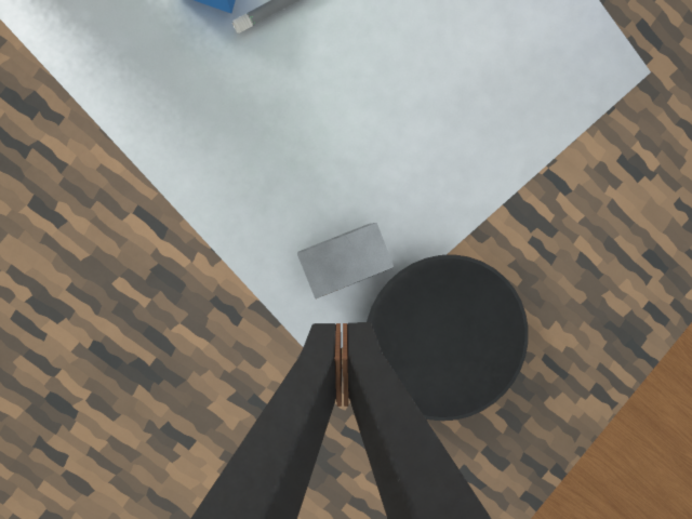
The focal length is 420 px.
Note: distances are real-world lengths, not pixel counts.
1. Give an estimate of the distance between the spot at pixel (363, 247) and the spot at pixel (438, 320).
about 10 cm
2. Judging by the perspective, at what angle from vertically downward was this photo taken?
about 7 degrees
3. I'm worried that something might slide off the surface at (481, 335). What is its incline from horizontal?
about 31 degrees
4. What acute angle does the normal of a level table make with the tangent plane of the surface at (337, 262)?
about 90 degrees
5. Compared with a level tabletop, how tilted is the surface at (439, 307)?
about 0 degrees
